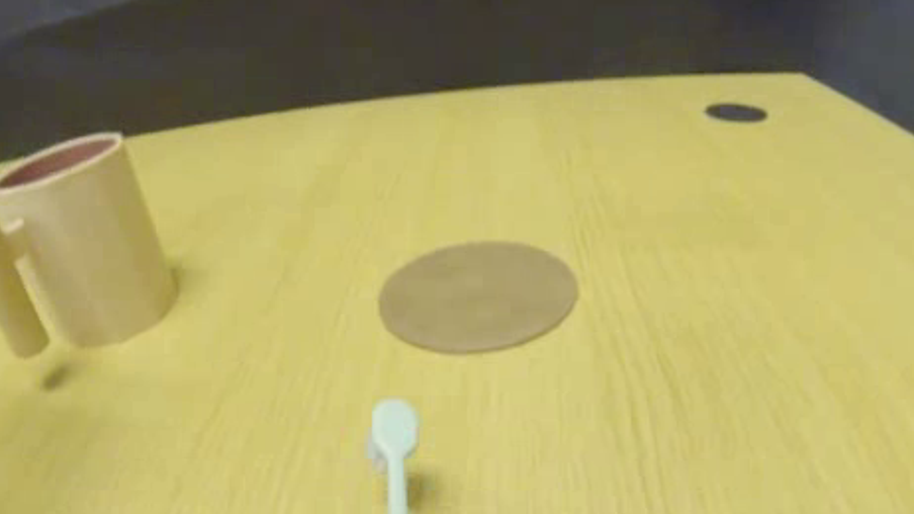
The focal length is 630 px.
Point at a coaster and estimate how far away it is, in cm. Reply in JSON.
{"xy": [477, 293], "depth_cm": 30.7}
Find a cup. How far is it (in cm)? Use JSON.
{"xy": [82, 236], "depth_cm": 28.4}
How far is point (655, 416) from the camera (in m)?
0.211
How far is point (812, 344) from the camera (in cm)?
22.5
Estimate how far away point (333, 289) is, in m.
0.330
